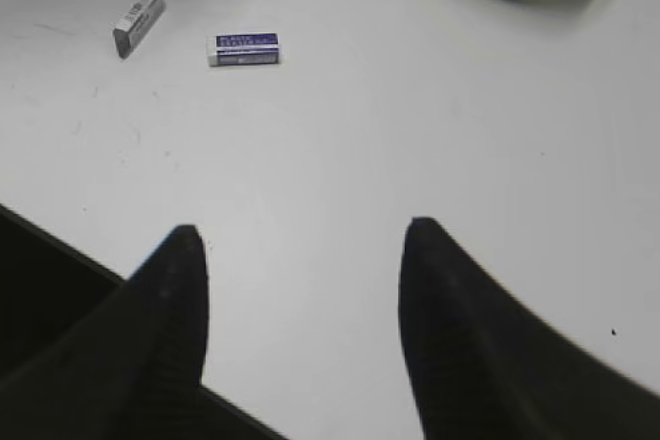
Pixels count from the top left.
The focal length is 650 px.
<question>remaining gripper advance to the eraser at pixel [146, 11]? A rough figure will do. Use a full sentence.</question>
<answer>The along-axis distance from the fingertips to the eraser at pixel [146, 11] works out to 35 cm.</answer>
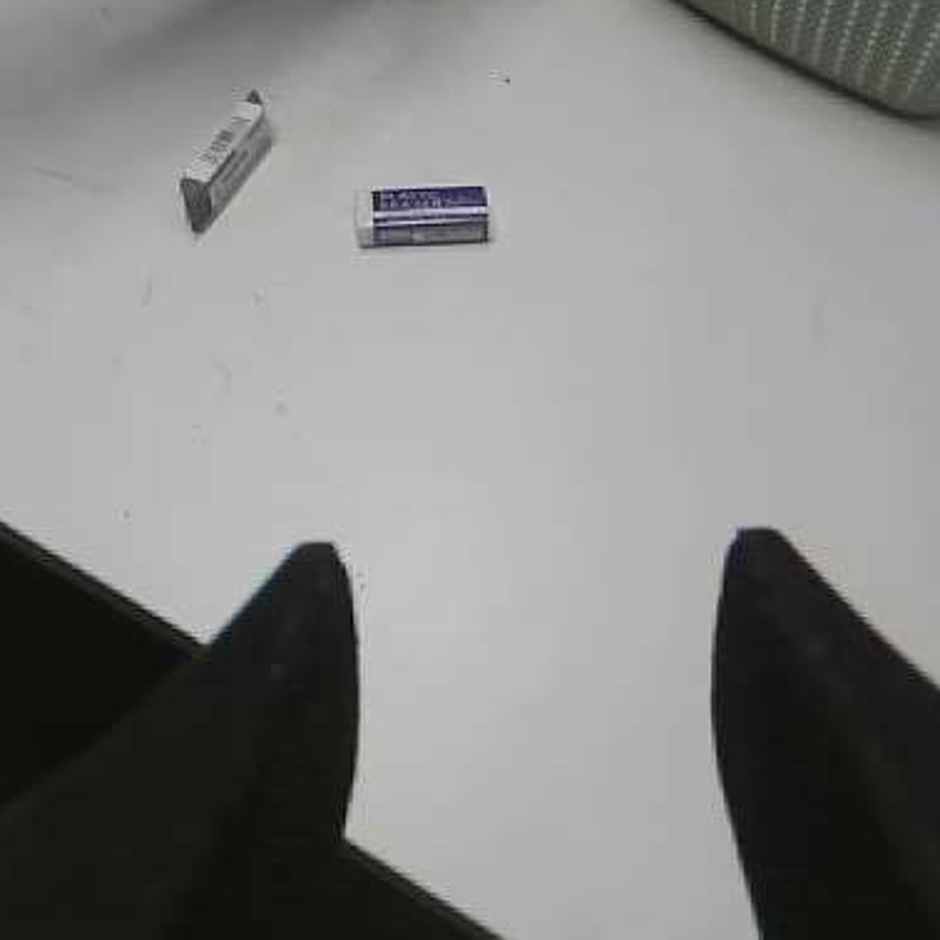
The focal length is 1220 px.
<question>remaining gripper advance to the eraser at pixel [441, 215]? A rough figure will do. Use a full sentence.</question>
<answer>The along-axis distance from the fingertips to the eraser at pixel [441, 215] works out to 33 cm.</answer>
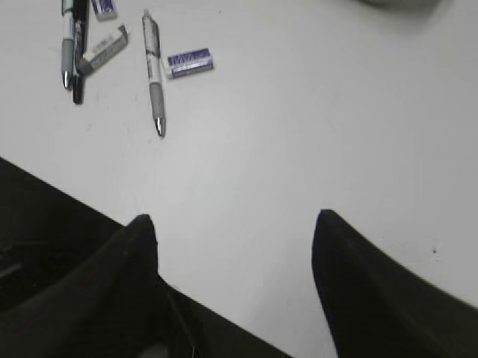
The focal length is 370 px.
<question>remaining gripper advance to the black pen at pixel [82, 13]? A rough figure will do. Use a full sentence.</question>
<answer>The along-axis distance from the fingertips to the black pen at pixel [82, 13] works out to 31 cm.</answer>
